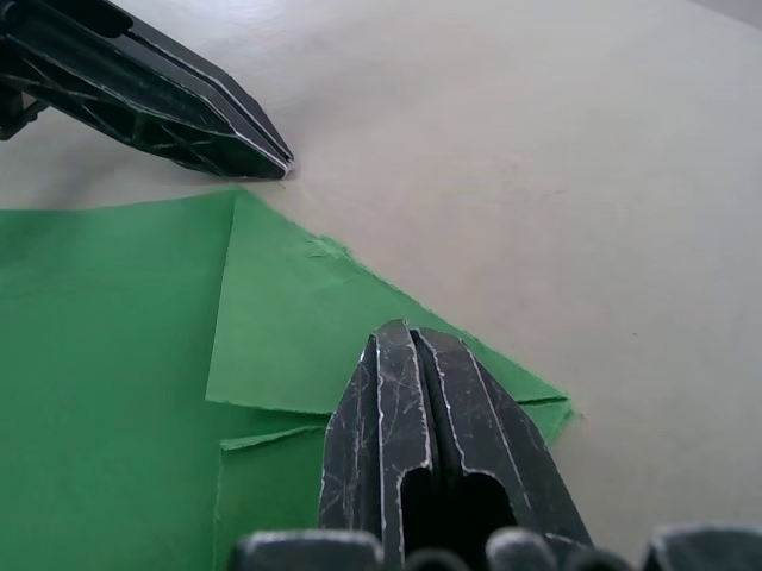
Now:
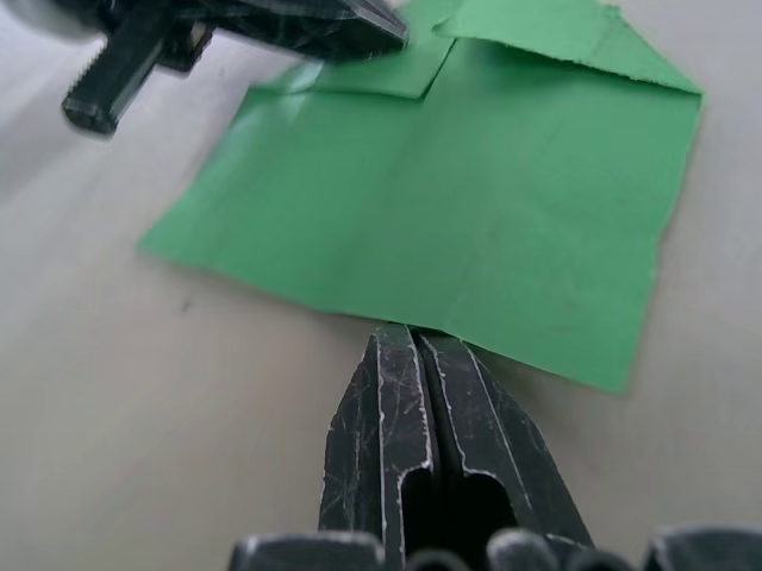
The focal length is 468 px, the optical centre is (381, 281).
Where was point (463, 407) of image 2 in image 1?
on the gripper
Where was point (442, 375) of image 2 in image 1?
on the gripper
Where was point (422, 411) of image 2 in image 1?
on the gripper
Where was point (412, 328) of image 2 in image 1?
on the gripper
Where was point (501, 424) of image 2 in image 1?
on the gripper
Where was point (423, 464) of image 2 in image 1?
on the gripper
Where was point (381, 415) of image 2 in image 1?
on the gripper
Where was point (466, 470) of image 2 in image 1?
on the gripper
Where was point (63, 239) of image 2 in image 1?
out of view
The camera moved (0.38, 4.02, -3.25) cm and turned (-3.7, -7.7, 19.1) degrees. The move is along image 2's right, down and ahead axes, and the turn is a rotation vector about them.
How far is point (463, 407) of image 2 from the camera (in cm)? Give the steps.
Same point in image 1: it moves with the camera, so can't triangulate
Depth by eye ≈ 6.6 cm
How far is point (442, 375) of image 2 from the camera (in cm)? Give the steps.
Same point in image 1: it moves with the camera, so can't triangulate
Depth by eye ≈ 7.2 cm
